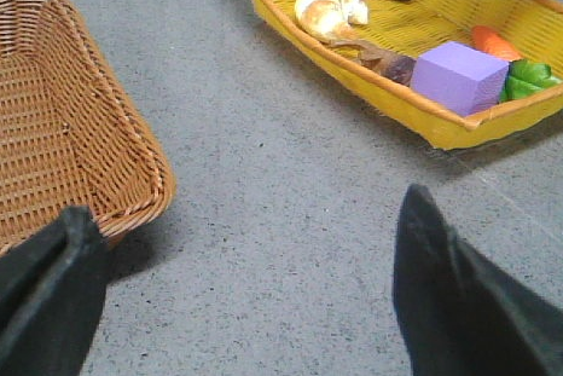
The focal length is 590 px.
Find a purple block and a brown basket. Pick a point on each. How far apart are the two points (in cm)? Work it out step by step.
Purple block: pixel (458, 75), depth ≈ 50.2 cm
Brown basket: pixel (10, 123), depth ≈ 50.1 cm
Difference in the image plane ≈ 38.0 cm
Depth difference = 50.2 - 50.1 = 0.1 cm
Distance = √(difference in the image plane² + depth difference²) = √(38.0² + 0.1²) = 38.0 cm
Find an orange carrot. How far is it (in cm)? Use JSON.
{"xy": [487, 41], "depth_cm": 65.1}
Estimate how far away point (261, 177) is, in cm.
49.2
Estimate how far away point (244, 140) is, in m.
0.530
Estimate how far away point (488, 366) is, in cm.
8.1
